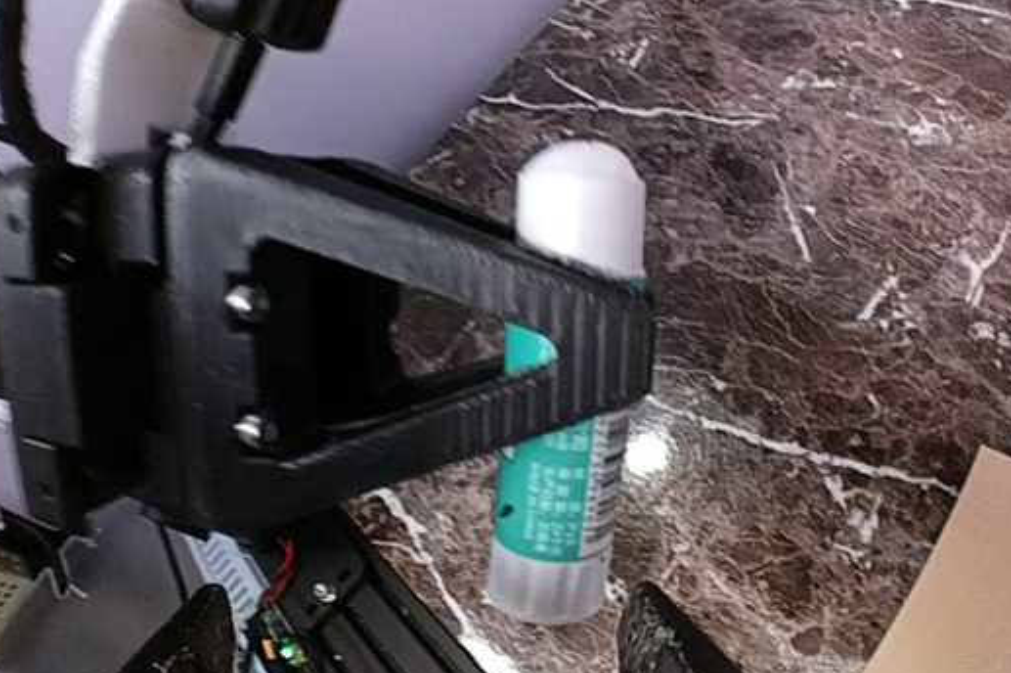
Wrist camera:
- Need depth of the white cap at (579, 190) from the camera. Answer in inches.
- Roughly 4.1 in
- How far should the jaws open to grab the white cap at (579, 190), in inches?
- Roughly 0.8 in
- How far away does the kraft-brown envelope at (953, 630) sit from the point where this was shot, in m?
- Roughly 0.223 m
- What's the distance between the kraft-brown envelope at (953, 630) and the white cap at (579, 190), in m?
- Roughly 0.319 m
